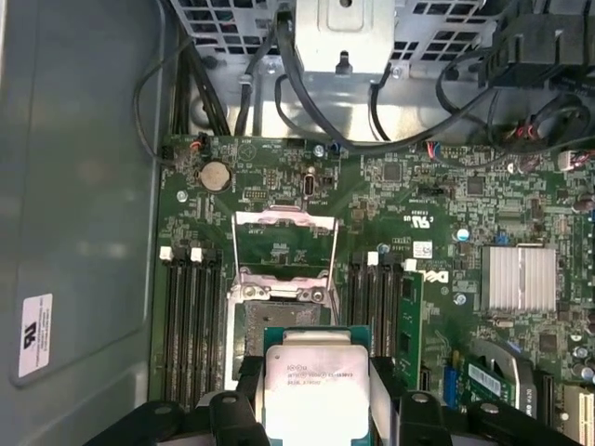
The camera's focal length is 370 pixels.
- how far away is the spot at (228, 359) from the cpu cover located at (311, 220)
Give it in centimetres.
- The distance separating the cpu cover located at (311, 220) and the spot at (228, 359) is roughly 11.5 cm.
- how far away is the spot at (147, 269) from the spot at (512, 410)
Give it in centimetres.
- The distance separating the spot at (512, 410) and the spot at (147, 269) is roughly 21.9 cm.
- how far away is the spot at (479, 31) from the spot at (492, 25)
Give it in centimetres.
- The distance separating the spot at (492, 25) and the spot at (479, 31) is roughly 0.8 cm.
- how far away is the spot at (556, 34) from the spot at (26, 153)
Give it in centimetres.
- The distance separating the spot at (26, 153) and the spot at (556, 34) is roughly 24.3 cm.
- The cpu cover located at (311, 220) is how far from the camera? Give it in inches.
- The range from the camera to the cpu cover located at (311, 220) is 8.3 in.
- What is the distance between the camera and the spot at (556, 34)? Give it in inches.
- Looking through the camera, the spot at (556, 34) is about 7.2 in away.
